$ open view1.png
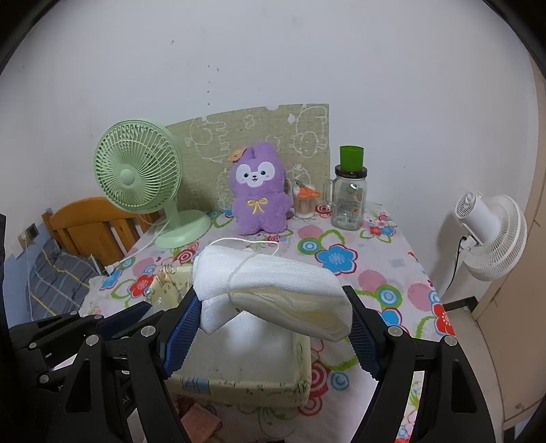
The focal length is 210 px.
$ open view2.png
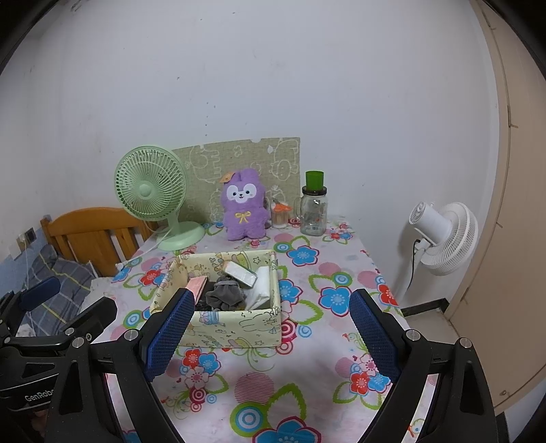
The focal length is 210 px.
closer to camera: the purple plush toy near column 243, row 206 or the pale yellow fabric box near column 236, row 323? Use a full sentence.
Measured from the camera, the closer of the purple plush toy near column 243, row 206 and the pale yellow fabric box near column 236, row 323 is the pale yellow fabric box.
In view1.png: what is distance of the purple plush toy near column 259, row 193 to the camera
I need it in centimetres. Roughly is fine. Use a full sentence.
The z-distance from the camera to the purple plush toy near column 259, row 193 is 46 centimetres.
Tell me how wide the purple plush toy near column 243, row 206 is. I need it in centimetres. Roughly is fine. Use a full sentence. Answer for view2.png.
Side to side, the width of the purple plush toy near column 243, row 206 is about 12 centimetres.
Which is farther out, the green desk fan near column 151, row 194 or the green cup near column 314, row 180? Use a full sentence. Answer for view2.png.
When the green desk fan near column 151, row 194 and the green cup near column 314, row 180 are compared by camera distance, the farther is the green cup.
